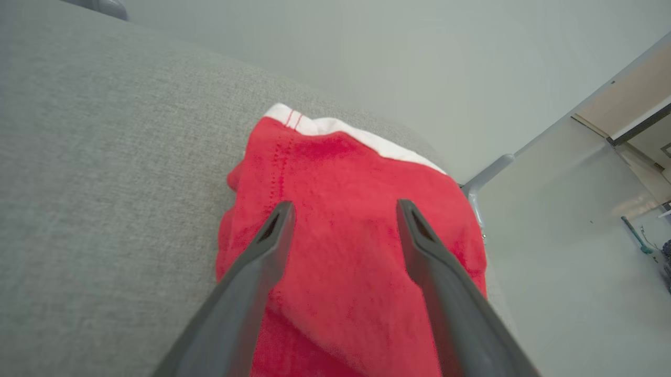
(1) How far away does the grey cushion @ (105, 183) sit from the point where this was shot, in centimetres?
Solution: 13.1
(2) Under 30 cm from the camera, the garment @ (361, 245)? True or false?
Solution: True.
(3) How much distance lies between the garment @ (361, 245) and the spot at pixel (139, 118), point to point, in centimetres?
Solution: 16.1
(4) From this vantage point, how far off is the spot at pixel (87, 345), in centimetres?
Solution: 9.5
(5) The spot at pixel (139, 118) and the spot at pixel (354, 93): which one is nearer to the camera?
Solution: spot at pixel (139, 118)
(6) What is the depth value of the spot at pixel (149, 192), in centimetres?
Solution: 13.9
